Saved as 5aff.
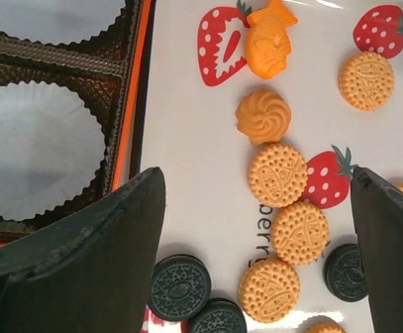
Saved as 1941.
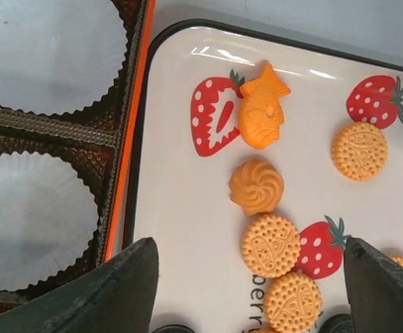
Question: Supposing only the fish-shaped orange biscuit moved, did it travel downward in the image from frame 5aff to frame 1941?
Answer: yes

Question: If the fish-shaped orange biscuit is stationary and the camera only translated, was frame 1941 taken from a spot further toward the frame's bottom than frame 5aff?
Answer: no

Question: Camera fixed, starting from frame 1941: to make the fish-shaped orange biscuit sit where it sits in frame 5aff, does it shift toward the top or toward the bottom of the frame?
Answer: toward the top

